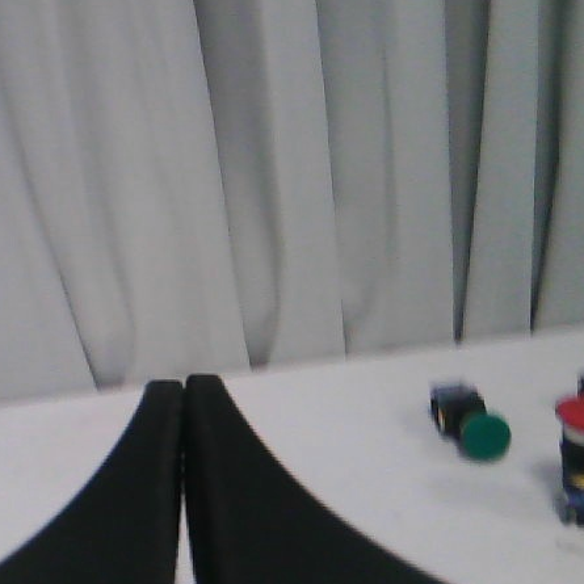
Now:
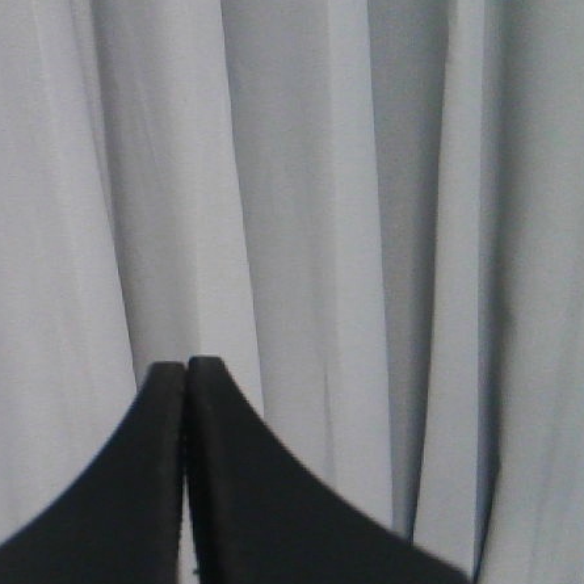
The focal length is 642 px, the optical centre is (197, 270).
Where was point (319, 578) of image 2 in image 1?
on the gripper
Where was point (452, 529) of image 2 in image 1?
[506, 200]
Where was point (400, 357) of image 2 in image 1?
[459, 29]
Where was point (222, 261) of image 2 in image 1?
out of view
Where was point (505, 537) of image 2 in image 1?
[560, 217]
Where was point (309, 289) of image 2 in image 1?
out of view
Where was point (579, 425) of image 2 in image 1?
out of view
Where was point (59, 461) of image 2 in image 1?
[145, 128]
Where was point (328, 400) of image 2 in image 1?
[387, 70]
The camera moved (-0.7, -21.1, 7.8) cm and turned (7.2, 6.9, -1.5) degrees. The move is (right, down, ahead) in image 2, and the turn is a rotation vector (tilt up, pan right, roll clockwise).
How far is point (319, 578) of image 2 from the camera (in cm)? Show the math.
Same point in image 1: it moves with the camera, so can't triangulate
Estimated depth: about 6.0 cm
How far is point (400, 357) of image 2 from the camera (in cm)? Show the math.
Same point in image 1: (459, 29)
Lens distortion: small
With the camera's turn undone = (459, 29) rotated by (-7.2, -6.9, 1.5) degrees = (370, 130)
Parallax in y = 130 - 357 = -227 px
Pixels from centre = 130 - 270 = -140 px
Depth = (focal length * move down - pixels from centre * move ahead) / parallax = (642 * (-21.1) - (-140) * 7.8) / (-227) = (-13546.2 - (-1092)) / (-227) = -12454.2 / (-227) = 54.9 cm
